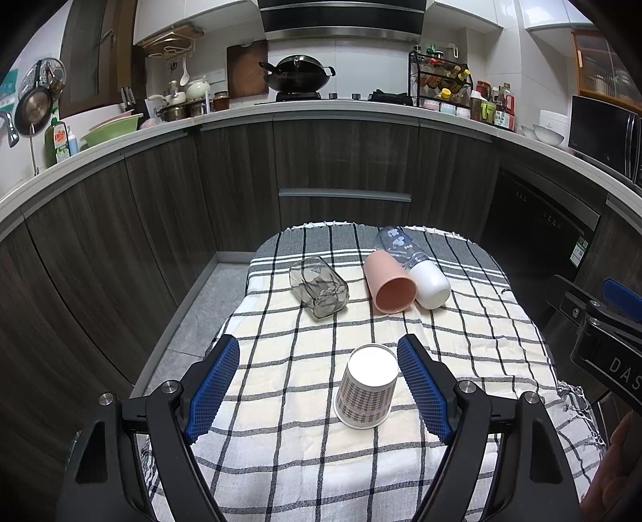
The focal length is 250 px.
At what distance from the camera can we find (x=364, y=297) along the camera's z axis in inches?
17.02

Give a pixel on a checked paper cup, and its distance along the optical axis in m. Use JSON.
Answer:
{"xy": [367, 388], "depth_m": 0.204}

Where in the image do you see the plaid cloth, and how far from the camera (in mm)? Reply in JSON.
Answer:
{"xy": [281, 442], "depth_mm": 233}

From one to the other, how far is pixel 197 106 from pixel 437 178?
1.399 metres

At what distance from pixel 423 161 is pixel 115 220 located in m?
1.154

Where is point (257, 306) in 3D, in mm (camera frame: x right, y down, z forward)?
(-105, 58, 417)

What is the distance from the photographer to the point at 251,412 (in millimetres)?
263

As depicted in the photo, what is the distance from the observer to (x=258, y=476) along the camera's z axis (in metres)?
0.192

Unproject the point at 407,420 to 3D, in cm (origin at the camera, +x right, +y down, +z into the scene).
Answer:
(10.8, 18.1, 24.9)

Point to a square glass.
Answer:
[320,287]

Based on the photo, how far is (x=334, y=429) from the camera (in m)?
0.248

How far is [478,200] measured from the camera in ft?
3.105

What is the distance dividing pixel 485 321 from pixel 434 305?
112 millimetres

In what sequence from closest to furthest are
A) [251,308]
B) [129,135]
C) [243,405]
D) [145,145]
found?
[243,405]
[251,308]
[129,135]
[145,145]

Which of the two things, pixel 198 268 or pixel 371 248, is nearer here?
pixel 371 248

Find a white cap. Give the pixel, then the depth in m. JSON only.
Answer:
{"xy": [417, 267], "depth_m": 0.401}

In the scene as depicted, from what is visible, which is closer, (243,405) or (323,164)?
(243,405)

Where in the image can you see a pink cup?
[388,287]

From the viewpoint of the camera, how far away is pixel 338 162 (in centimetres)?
94.9

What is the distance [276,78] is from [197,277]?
102.3cm

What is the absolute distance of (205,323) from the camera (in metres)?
1.004

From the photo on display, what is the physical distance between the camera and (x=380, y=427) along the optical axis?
0.808 ft
